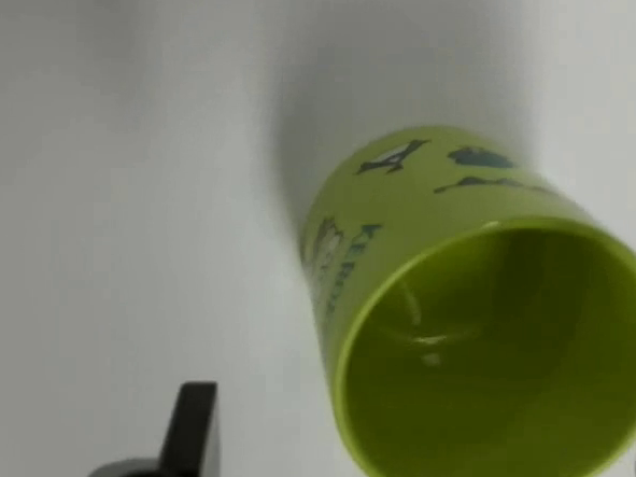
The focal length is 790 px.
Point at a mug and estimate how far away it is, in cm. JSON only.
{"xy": [491, 310], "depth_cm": 27.7}
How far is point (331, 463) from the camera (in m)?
0.323
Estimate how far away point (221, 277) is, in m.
0.282
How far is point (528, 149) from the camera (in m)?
0.268
